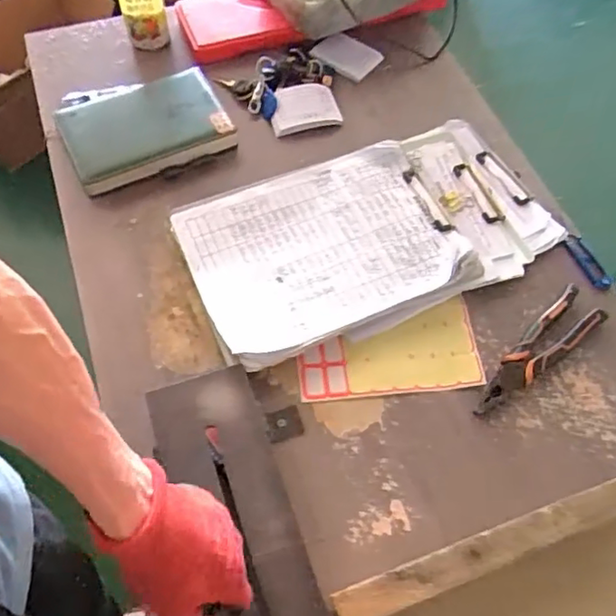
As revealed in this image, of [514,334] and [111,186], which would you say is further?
[111,186]

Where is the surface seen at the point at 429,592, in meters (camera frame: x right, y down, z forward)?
(0.099, 0.232, 0.495)

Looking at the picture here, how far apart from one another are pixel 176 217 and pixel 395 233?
0.820 ft

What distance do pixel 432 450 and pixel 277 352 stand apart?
18.4cm

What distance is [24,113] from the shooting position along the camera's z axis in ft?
4.712

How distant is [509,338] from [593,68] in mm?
1544

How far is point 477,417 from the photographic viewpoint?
62.4 cm

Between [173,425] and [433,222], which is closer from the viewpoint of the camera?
[173,425]

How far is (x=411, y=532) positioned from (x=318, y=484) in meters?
0.098

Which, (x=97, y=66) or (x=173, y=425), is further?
(x=97, y=66)

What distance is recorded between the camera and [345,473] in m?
0.600

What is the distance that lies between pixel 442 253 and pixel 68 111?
509 mm

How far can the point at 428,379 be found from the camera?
643 millimetres

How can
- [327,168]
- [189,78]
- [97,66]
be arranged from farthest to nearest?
[97,66], [189,78], [327,168]

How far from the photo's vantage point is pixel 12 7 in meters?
1.410

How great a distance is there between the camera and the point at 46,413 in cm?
36.5

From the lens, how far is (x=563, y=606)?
0.535 meters

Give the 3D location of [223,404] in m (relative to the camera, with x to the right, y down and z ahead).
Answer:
(-0.081, 0.092, 0.580)

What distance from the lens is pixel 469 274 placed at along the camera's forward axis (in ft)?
2.196

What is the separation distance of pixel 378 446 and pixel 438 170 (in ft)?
1.151

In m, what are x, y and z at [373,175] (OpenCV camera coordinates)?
(0.078, -0.158, 0.722)

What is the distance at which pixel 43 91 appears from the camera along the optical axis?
0.869 metres

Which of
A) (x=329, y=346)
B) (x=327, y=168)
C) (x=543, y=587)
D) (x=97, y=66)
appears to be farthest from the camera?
(x=97, y=66)
